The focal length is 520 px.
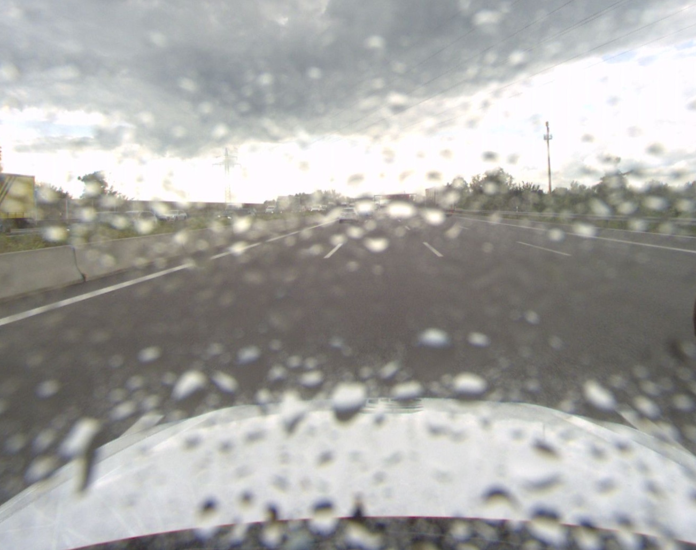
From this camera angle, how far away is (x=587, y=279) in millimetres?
10138

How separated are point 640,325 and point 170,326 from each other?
5980 millimetres

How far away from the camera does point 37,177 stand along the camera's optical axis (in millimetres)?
36611

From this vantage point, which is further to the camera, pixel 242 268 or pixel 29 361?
pixel 242 268

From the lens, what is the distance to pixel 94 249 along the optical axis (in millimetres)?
12411

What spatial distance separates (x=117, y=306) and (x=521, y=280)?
7373 millimetres

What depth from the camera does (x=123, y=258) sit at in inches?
538

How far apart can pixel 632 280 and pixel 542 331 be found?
15.8ft

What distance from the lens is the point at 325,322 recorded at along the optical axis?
709cm

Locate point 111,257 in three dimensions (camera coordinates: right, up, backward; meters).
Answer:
(-5.75, 0.47, -13.12)

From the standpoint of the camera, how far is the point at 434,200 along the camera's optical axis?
63.8 m

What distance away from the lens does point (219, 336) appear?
6.43 meters

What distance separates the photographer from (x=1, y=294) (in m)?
9.31

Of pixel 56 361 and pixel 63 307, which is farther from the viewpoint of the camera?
pixel 63 307

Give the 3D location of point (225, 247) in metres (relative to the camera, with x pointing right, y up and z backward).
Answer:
(-4.79, 1.14, -20.98)

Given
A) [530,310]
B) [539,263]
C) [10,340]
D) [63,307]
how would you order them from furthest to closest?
[539,263] > [63,307] > [530,310] > [10,340]

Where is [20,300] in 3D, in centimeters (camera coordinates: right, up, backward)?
(-570, -39, -956)

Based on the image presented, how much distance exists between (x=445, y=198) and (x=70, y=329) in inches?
2347

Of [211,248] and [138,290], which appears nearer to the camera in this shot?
[138,290]

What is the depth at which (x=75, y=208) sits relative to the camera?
5845 centimetres

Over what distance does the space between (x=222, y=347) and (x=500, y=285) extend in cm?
568

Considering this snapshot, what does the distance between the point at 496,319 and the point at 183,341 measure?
3.91m

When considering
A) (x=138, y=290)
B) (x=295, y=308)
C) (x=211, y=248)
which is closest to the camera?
(x=295, y=308)
